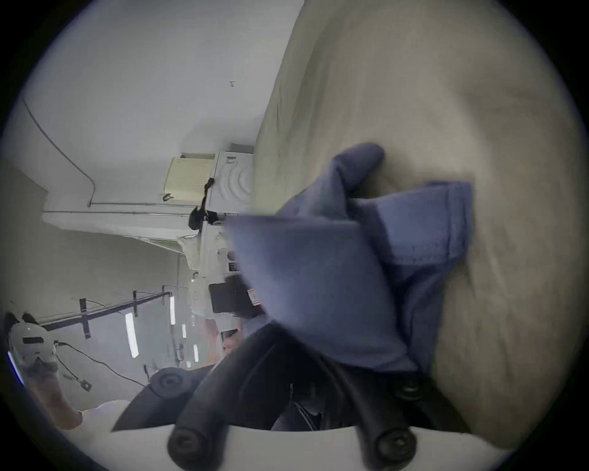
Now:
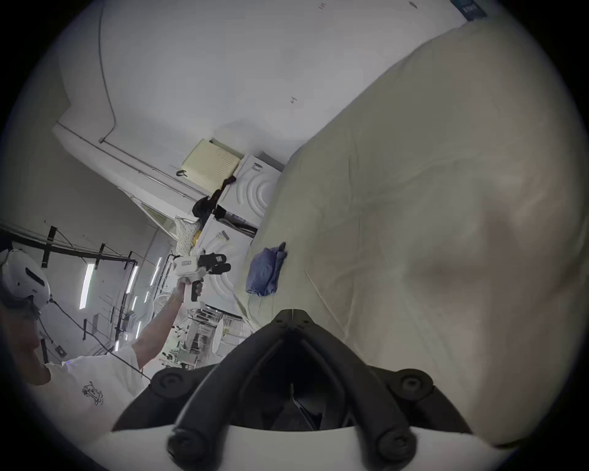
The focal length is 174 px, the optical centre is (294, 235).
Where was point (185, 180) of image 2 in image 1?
[176, 201]
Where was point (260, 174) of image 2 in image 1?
[236, 164]
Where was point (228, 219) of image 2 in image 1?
[221, 220]
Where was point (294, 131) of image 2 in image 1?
[249, 110]
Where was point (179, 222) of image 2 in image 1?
[181, 241]
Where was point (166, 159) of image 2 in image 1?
[152, 190]
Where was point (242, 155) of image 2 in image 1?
[214, 155]
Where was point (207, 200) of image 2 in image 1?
[198, 210]
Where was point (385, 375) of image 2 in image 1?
on the gripper
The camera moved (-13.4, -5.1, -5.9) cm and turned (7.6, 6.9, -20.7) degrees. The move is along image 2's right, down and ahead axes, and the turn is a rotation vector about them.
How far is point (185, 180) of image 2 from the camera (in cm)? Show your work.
In image 1: (176, 201)
Lens distortion: too large to triangulate
Depth by eye ≈ 182.7 cm
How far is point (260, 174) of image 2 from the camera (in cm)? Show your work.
In image 1: (236, 164)
Lens distortion: too large to triangulate
Depth by eye ≈ 135.7 cm
